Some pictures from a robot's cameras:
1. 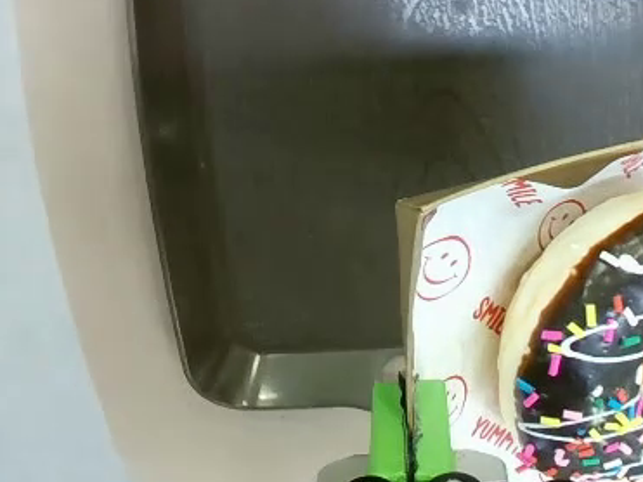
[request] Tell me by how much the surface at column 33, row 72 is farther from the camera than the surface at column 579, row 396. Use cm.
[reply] The surface at column 33, row 72 sits 13.0 centimetres further back.
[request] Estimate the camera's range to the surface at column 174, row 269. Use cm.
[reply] About 29.7 centimetres from the camera.
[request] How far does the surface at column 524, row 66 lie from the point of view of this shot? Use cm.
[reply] Around 27.1 centimetres.
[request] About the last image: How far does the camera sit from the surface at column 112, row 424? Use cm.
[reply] About 36.5 centimetres.
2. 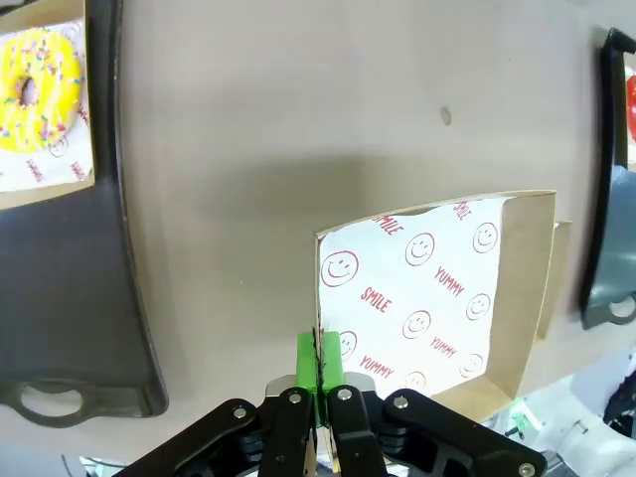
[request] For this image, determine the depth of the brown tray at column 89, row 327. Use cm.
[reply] 26.7 centimetres from the camera.
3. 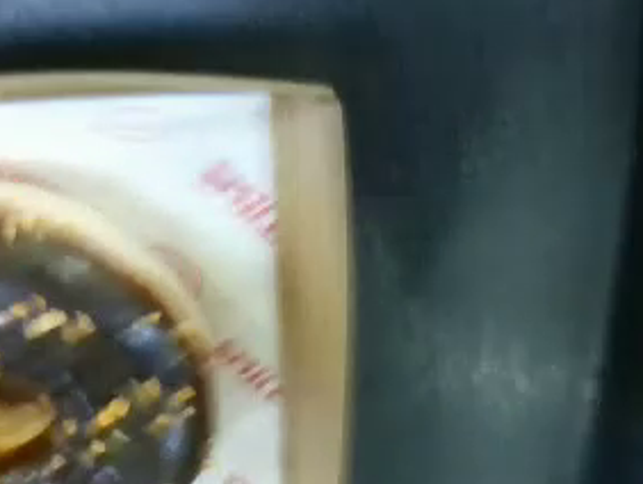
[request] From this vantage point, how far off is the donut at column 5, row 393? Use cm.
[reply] Its depth is about 15.7 centimetres.
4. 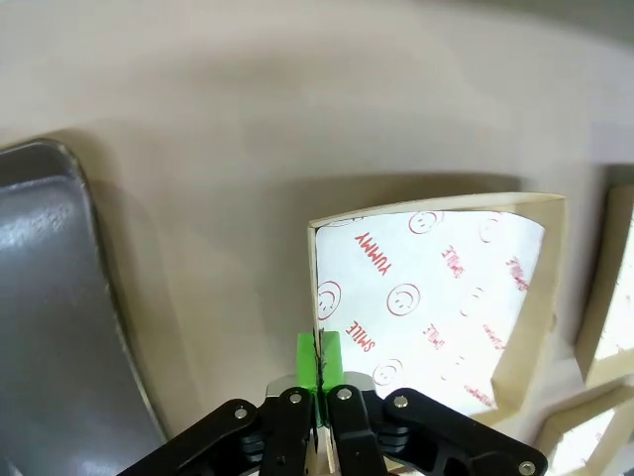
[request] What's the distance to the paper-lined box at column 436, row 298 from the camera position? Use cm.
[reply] The depth is 16.9 centimetres.
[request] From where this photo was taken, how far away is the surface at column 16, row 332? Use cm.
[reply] Around 18.0 centimetres.
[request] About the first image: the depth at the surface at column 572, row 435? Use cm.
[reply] 15.7 centimetres or so.
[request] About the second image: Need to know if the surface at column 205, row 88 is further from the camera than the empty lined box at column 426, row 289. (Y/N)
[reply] Y
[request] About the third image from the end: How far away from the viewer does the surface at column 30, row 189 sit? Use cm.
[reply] Maybe 21.1 centimetres.
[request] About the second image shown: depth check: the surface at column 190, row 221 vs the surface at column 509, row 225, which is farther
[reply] The surface at column 190, row 221 sits farther back.
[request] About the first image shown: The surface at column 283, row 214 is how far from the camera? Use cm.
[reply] Around 30.4 centimetres.
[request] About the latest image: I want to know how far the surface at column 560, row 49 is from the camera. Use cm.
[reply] 14.6 centimetres from the camera.
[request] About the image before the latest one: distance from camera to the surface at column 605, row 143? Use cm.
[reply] About 17.1 centimetres from the camera.
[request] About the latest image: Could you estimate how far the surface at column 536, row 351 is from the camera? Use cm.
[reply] That's 17.1 centimetres.
